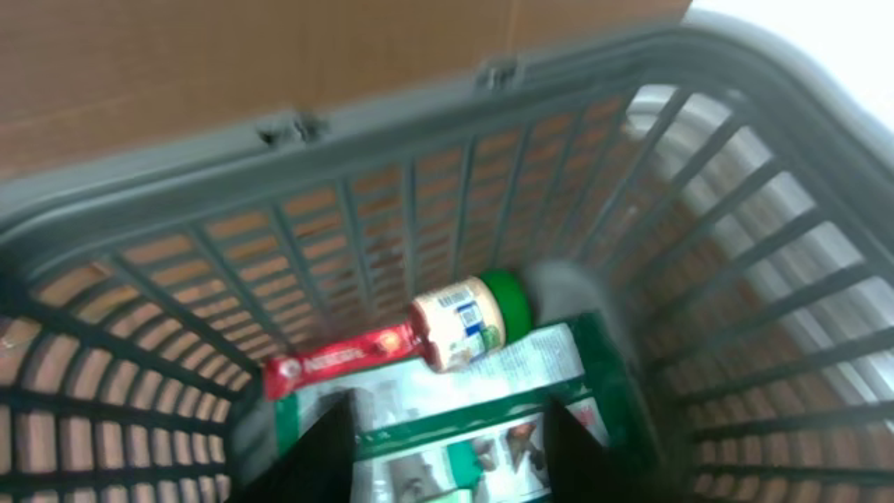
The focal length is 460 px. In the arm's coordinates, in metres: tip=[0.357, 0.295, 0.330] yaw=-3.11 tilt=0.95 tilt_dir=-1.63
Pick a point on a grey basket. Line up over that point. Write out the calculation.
Grey basket: at (637, 155)
Where the gripper would land: (403, 471)
Gap right in the picture: about 0.150 m
Gap up in the picture: about 0.196 m
Picture right, in the arm's axes = (cos(yaw), sin(yaw)) = (cos(-3.11), sin(-3.11)) = (-1.000, -0.032)
Picture up, in the arm's axes = (-sin(yaw), cos(yaw)) = (0.032, -1.000)
Move = gap right * picture right + gap up * picture up = 0.150 * (-1.000, -0.032) + 0.196 * (0.032, -1.000) = (-0.144, -0.201) m
New position = tip + move = (0.357, 0.295) + (-0.144, -0.201) = (0.213, 0.094) m
Length of the move = sqrt((-0.144)^2 + (-0.201)^2) = 0.247 m
Lined up to begin with (within 0.02 m)? 0.247 >= 0.02, so no
